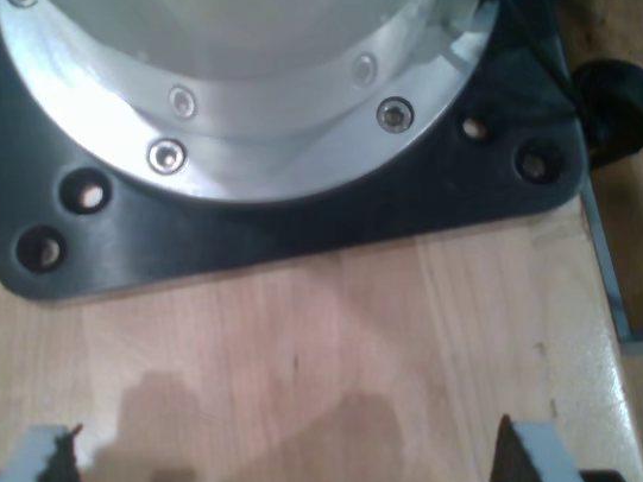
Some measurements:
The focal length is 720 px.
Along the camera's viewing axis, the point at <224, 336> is 17.6 cm out.
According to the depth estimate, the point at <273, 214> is 17.5 cm from the camera.
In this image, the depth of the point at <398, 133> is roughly 16.7 cm.
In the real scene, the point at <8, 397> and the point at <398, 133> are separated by 11.2 cm, point to point.
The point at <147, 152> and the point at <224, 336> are 4.8 cm apart.
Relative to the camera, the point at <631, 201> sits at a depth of 18.9 cm.
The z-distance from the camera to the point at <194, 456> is 17.2 cm.
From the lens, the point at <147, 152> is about 16.6 cm away.
